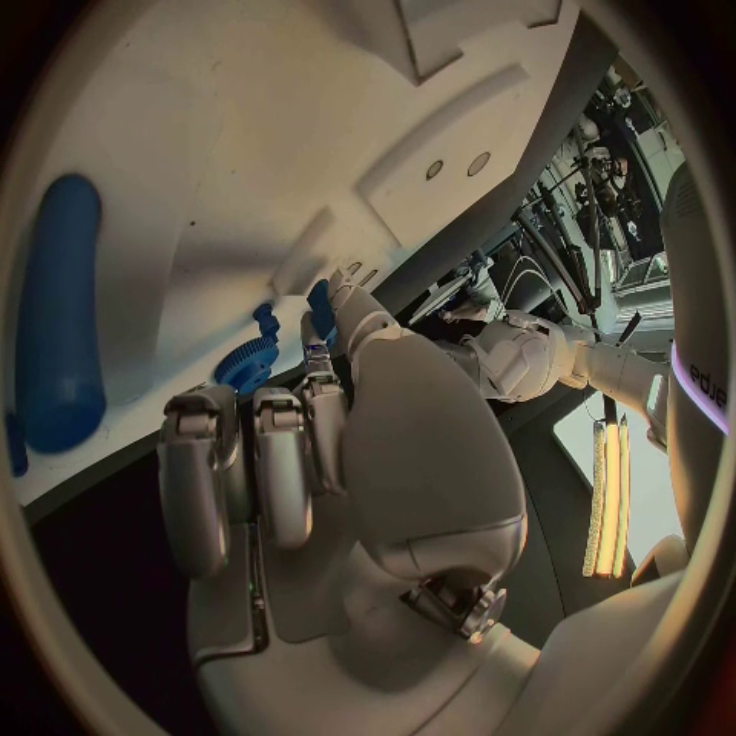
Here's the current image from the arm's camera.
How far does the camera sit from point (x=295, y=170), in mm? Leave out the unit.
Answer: 63
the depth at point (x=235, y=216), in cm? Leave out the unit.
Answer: 6.1
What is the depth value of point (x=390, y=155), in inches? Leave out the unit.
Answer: 3.2
